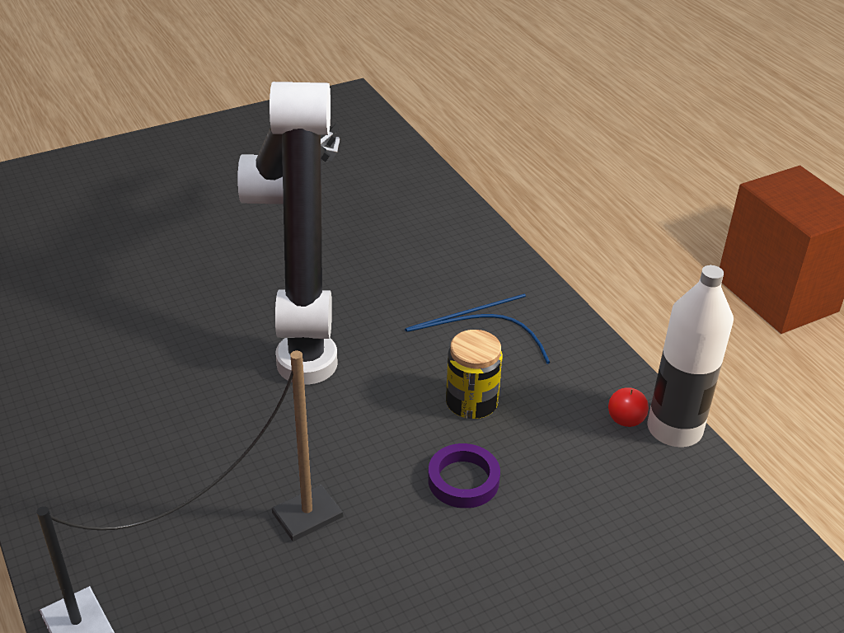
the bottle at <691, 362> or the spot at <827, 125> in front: the bottle at <691, 362>
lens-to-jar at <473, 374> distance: 5.5 ft
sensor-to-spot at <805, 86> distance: 13.6 ft
